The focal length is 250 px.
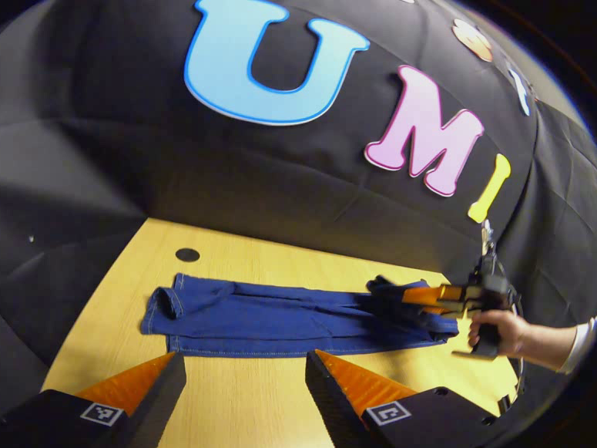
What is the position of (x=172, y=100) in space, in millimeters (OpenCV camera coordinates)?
(-215, -268, 360)

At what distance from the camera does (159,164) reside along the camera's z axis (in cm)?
45.0

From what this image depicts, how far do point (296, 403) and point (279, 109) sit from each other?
562 millimetres

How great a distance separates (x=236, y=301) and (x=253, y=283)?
0.08 metres

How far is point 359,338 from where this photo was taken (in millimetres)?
455

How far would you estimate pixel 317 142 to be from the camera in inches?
18.75

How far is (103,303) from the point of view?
12.05 inches

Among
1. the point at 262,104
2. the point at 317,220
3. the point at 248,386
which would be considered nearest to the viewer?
the point at 248,386

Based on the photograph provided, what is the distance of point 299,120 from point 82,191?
1.709 feet

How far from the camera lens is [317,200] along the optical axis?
0.59 metres

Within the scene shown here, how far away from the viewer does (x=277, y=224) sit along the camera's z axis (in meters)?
0.64

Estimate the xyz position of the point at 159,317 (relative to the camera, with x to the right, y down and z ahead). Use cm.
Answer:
(-22.4, 17.5, 33.2)

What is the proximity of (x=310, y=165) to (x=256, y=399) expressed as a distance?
19.63 inches

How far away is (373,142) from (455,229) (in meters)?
0.50

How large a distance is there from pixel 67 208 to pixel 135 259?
0.815ft

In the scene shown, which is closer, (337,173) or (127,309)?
(127,309)

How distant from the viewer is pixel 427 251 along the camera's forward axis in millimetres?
798

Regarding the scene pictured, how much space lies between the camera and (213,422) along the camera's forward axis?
0.21 metres

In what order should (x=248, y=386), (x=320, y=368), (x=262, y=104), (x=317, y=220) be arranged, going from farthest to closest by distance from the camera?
(x=317, y=220), (x=262, y=104), (x=248, y=386), (x=320, y=368)

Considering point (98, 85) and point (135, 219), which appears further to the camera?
point (135, 219)

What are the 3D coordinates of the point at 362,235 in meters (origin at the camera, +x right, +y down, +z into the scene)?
(0.186, 0.035, 0.698)

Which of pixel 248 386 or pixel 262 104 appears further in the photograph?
pixel 262 104

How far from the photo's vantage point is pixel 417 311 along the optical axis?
414mm
